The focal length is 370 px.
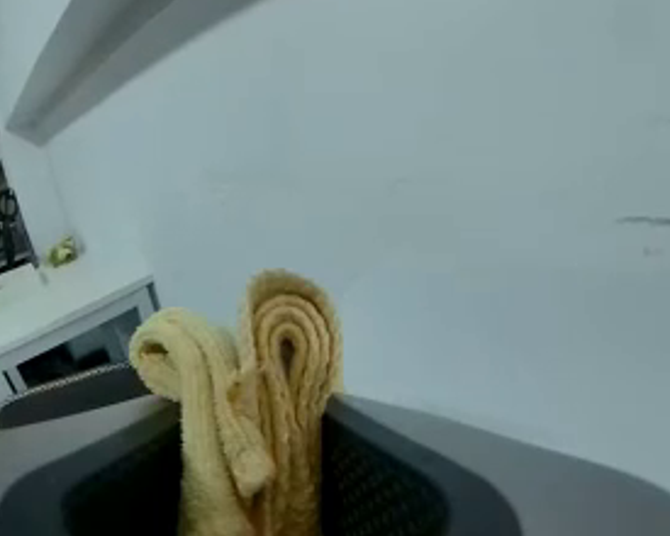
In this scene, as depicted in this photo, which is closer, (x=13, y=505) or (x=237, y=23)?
(x=13, y=505)

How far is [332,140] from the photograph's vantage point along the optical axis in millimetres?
507

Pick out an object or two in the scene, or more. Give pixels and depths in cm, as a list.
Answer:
- bunched cloth (259, 388): 8.6 cm

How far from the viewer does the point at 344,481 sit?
0.297 feet

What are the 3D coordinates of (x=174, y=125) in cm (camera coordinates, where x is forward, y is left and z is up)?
(71.7, 35.0, 31.4)

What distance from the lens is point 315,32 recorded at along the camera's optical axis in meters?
0.448

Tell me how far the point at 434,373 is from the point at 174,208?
2.261ft

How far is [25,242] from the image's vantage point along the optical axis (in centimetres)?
170.0

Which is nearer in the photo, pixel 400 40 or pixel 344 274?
pixel 400 40

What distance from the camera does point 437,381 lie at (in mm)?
563

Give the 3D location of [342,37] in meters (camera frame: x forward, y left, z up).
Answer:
(0.430, -0.019, 0.300)

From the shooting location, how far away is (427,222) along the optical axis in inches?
18.67

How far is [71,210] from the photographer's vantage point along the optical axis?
1.498 metres

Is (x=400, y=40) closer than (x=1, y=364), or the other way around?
(x=400, y=40)

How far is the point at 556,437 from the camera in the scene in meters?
0.472

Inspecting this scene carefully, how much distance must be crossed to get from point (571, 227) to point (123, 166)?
3.566ft

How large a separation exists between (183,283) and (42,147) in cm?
142.8

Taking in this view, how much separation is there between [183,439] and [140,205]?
1060 mm
